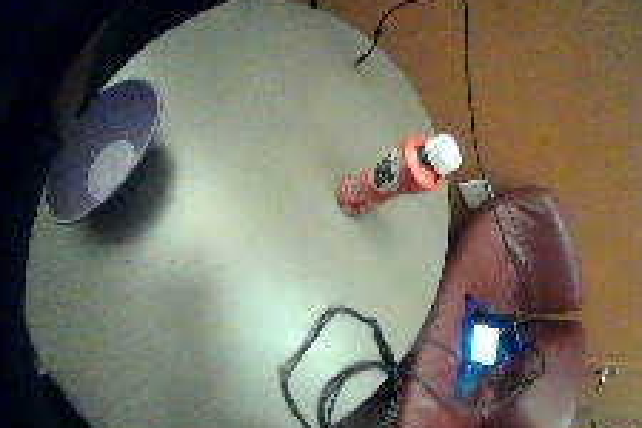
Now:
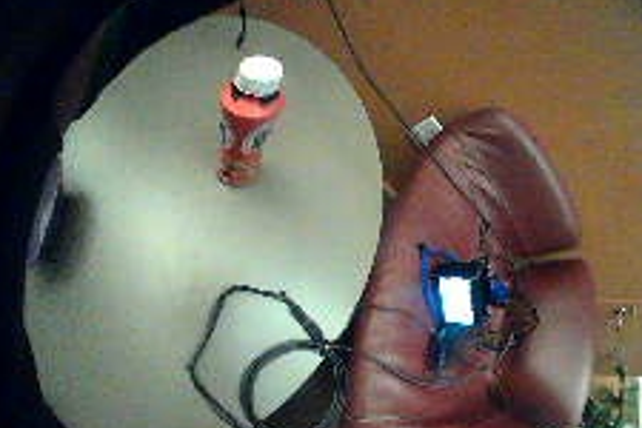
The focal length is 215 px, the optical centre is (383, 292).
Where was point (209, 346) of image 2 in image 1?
[305, 356]
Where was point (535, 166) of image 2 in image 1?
[561, 243]
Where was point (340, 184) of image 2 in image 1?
[423, 232]
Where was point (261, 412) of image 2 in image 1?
[333, 418]
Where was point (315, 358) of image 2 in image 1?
[382, 376]
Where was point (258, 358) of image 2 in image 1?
[342, 371]
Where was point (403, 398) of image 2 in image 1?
[439, 418]
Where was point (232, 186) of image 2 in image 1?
[349, 215]
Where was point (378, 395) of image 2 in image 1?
[421, 413]
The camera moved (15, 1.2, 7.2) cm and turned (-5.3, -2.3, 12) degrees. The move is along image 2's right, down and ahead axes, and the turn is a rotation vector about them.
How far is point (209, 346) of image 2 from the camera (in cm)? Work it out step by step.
In image 1: (305, 356)
Lens distortion: too large to triangulate
Depth by eye: about 23.2 cm
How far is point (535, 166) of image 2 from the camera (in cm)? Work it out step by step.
In image 1: (561, 243)
Lens distortion: too large to triangulate
Depth by eye: about 47.4 cm
